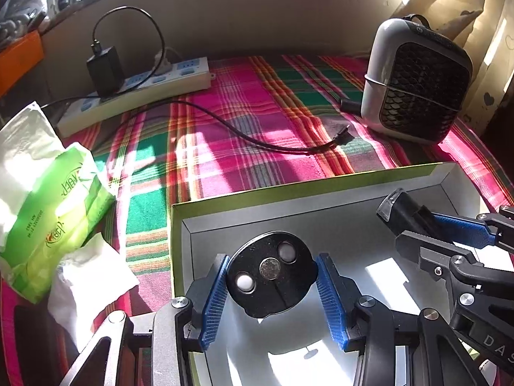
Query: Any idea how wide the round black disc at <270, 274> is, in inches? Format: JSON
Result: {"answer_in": 1.8}
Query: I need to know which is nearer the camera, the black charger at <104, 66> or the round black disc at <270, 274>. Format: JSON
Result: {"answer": "round black disc"}
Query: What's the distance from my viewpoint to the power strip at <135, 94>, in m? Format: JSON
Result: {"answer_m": 0.228}
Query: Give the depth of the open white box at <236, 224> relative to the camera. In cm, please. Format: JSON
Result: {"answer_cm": 14.7}
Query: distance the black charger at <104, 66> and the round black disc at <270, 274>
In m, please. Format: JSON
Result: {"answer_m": 0.327}
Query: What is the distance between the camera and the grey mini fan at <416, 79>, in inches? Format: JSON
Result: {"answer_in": 6.0}
